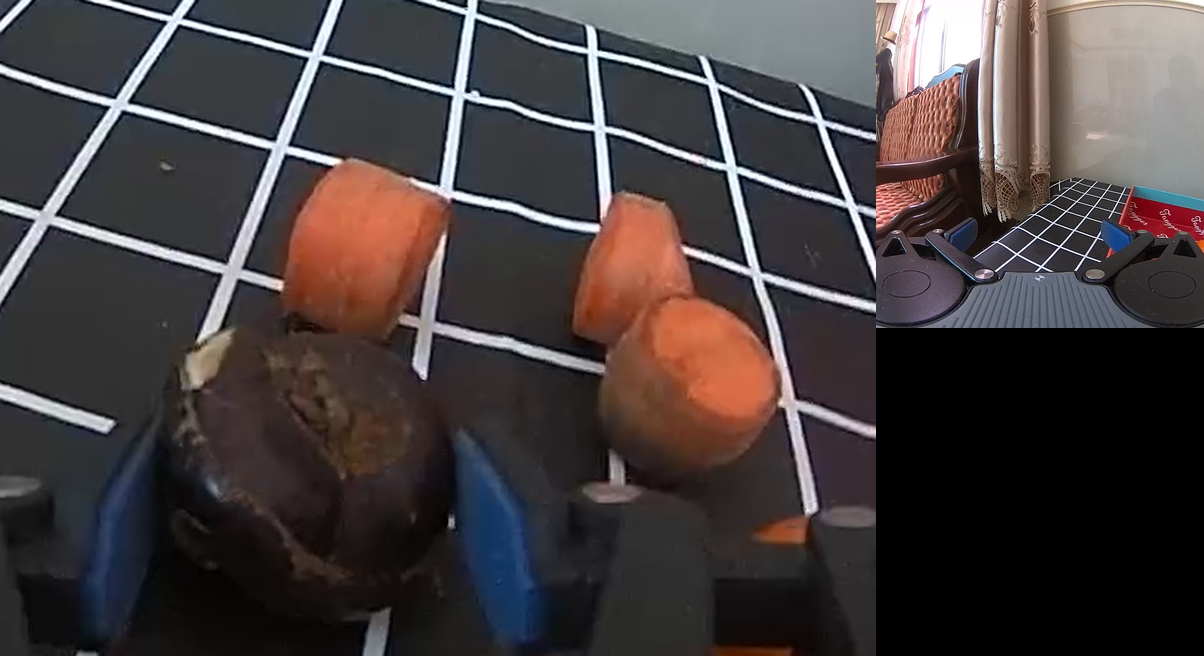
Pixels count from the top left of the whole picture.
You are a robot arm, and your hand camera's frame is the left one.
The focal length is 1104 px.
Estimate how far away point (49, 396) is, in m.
0.177
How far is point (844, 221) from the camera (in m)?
0.274
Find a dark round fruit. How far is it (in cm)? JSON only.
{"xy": [305, 473], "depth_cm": 12.1}
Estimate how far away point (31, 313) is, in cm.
19.2
